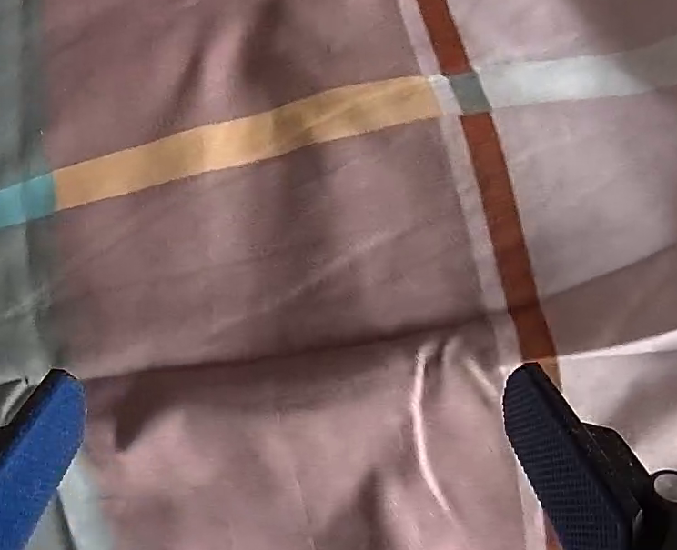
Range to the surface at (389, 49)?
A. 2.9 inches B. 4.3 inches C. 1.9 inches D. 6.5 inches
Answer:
D.
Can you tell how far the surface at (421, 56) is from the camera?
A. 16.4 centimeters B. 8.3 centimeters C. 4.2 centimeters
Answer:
A.
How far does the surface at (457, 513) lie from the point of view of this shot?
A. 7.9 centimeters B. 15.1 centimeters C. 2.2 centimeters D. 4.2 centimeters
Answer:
B.
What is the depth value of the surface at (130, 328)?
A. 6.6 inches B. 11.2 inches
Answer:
A.
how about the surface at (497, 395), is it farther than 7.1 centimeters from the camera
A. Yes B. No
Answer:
A.
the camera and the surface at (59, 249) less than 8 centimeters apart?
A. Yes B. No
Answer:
B.
